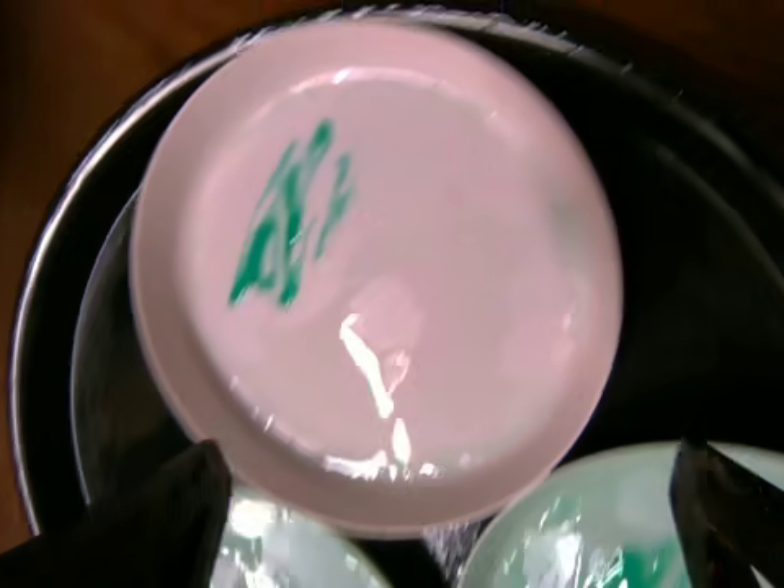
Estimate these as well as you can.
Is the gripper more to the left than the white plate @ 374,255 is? no
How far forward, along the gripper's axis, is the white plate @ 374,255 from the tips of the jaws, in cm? 11.4 cm
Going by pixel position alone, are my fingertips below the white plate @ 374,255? yes
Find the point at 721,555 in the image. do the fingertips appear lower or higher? higher
